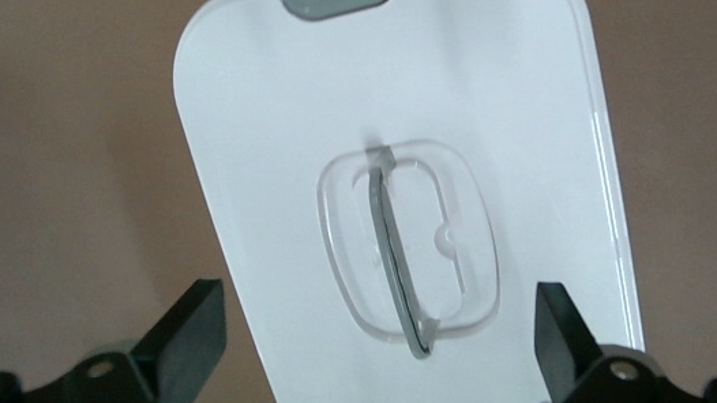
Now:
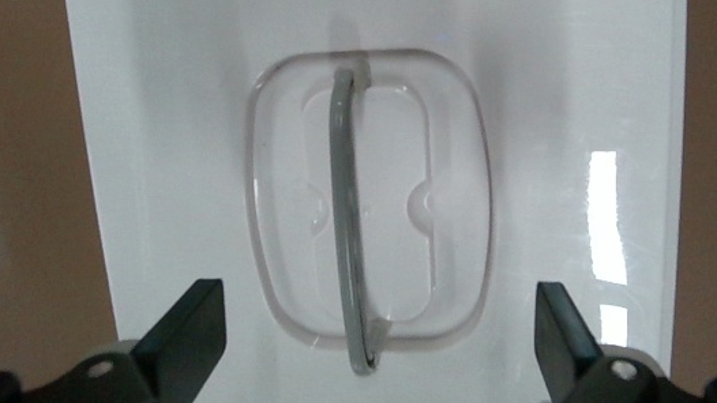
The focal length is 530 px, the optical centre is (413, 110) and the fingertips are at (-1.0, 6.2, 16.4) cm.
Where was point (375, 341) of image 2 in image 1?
[428, 334]
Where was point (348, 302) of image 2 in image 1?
[404, 311]
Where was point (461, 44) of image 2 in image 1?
[450, 132]
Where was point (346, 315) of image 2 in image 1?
[405, 319]
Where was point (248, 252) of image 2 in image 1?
[334, 284]
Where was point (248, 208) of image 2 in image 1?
[329, 256]
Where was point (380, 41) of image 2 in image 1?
[396, 138]
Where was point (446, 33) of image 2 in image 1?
[438, 127]
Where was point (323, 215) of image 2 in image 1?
[379, 255]
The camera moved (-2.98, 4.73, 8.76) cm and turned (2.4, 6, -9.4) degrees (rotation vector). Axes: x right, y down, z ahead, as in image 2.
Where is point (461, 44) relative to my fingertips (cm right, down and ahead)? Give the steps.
Same point in image 1: (450, 132)
Lens distortion: small
Corrected for the turn = (450, 132) rotated by (-2.4, -6, 9.4) degrees = (389, 155)
Shift in y = 155 - 44 = 111 px
Pixels from centre = 155 - 110 = 45 px
Depth = (focal length * move down - pixels from centre * move ahead) / shift = (530 * 4.73 - 45 * 8.76) / 111 = (2506.9 - 394.2) / 111 = 2112.7 / 111 = 19.0 cm
Right of the camera = (x - centre x) * depth / focal length = (461 - 413) * 19.0 / 530 = 1.7 cm
Down from the camera = (y - centre y) * depth / focal length = (44 - 110) * 19.0 / 530 = -2.4 cm
From the fingertips = (right, down, depth) - fingertips = (1.7, -2.4, 19.0) - (-1.0, 6.2, 16.4) = (2.7, -8.6, 2.6) cm
Is that point where the fingertips would close? no
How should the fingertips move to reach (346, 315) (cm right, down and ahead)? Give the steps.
Same point in image 1: (405, 319)
Lens distortion: small
Corrected for the turn = (405, 319) rotated by (-2.4, -6, 9.4) degrees = (312, 339)
Shift in x = 312 - 346 = -34 px
Pixels from centre = 312 - 413 = -101 px
Depth = (focal length * move right - pixels from centre * move ahead) / shift = (530 * (-2.98) - (-101) * 8.76) / (-34) = (-1579.4 - (-884.76)) / (-34) = -694.64 / (-34) = 20.4 cm
Right of the camera = (x - centre x) * depth / focal length = (346 - 413) * 20.4 / 530 = -2.6 cm
Down from the camera = (y - centre y) * depth / focal length = (315 - 110) * 20.4 / 530 = 7.9 cm
From the fingertips = (right, down, depth) - fingertips = (-2.6, 7.9, 20.4) - (-1.0, 6.2, 16.4) = (-1.6, 1.7, 4.0) cm
Is that point where the fingertips would close? no
